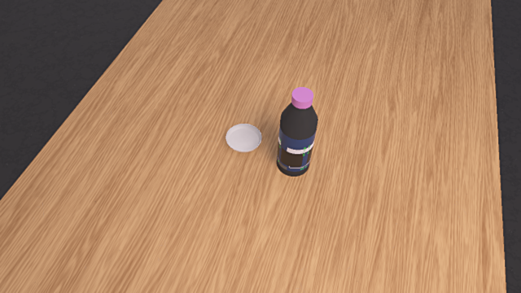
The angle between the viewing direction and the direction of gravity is 38 degrees.
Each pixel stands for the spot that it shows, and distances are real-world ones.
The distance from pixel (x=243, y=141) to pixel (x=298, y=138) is 6 inches.
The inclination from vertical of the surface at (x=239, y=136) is 90 degrees.
